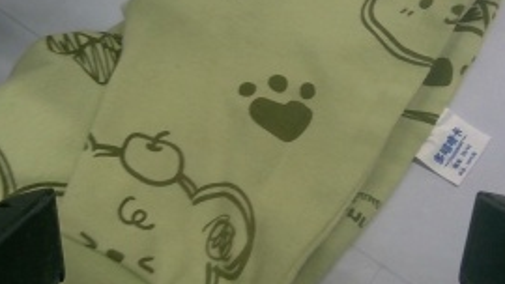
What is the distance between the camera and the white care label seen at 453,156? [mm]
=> 160 mm
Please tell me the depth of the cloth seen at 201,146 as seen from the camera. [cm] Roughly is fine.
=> 15 cm
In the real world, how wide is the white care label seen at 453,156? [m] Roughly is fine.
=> 0.02 m
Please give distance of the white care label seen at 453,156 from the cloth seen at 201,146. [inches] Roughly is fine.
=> 4 in
